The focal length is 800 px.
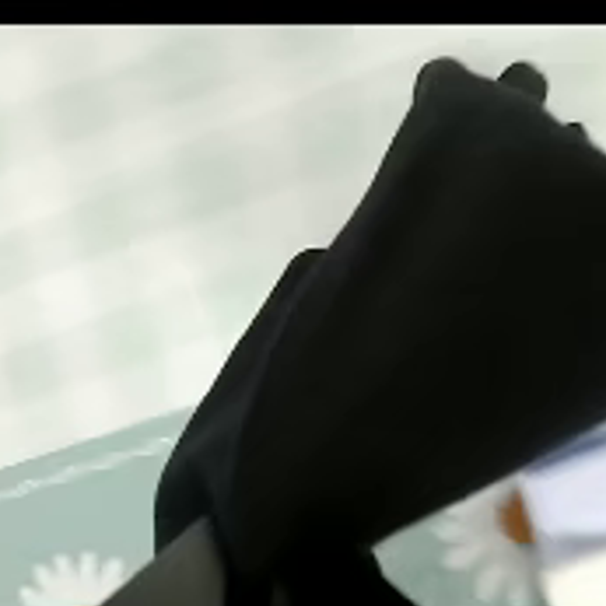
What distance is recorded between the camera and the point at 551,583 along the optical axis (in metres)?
0.505

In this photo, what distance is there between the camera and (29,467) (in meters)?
0.577

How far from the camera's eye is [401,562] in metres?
0.532

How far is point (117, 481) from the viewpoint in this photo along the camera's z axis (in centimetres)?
56.6

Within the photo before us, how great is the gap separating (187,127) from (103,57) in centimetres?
7.8

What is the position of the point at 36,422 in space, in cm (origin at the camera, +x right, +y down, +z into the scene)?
(-19.7, 8.8, 57.7)

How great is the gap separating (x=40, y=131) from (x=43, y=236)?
0.243 ft

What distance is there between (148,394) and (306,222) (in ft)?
0.538

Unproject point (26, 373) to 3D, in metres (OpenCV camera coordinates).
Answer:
(-0.204, 0.051, 0.577)

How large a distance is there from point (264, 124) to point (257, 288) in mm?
110

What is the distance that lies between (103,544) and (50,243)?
0.730 feet

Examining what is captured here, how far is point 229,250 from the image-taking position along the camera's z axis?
55.1 cm

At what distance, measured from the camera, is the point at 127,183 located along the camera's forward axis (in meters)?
0.562

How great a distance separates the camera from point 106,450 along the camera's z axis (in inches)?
22.33

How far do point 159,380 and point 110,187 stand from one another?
0.140m

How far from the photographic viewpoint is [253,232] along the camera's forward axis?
1.799 feet

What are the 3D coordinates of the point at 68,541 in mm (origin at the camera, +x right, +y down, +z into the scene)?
(-173, 176, 571)

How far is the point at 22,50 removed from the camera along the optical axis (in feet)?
1.877
